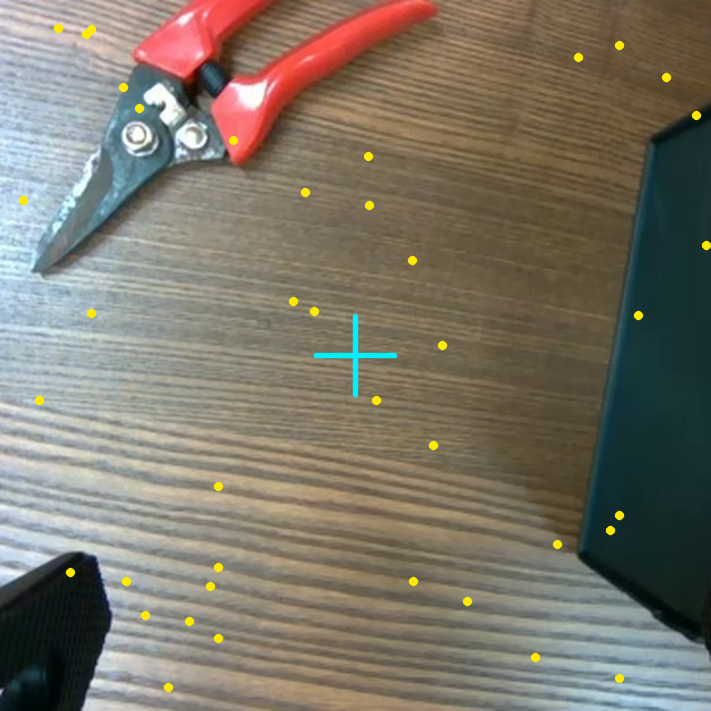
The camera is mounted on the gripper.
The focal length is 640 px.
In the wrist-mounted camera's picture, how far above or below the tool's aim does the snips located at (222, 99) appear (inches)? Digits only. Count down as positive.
-2
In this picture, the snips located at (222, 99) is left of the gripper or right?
left
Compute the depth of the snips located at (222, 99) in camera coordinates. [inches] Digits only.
9
